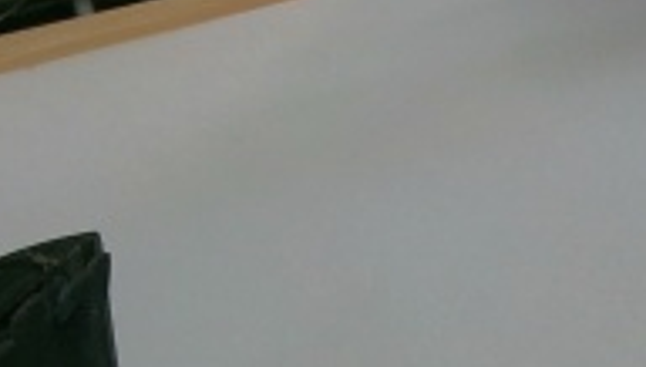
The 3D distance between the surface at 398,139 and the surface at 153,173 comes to 4 in.
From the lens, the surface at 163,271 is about 10 in away.
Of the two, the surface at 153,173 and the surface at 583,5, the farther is the surface at 583,5.
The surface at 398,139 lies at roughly 13 in from the camera.
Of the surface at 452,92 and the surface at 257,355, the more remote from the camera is the surface at 452,92.
